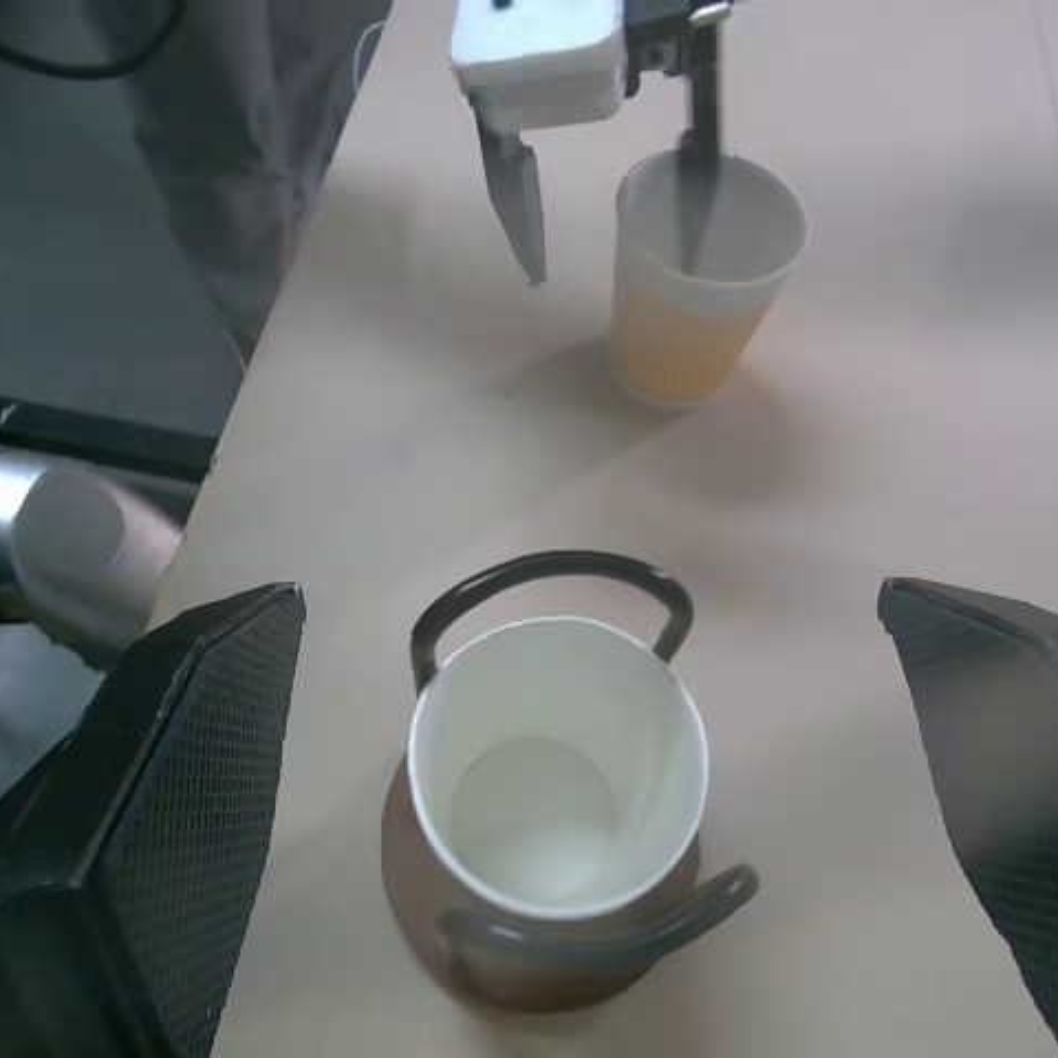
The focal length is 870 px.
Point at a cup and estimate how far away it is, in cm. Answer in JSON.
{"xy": [682, 320], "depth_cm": 33.2}
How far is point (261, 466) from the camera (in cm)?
35.8
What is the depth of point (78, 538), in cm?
46.3
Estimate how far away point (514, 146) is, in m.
0.308
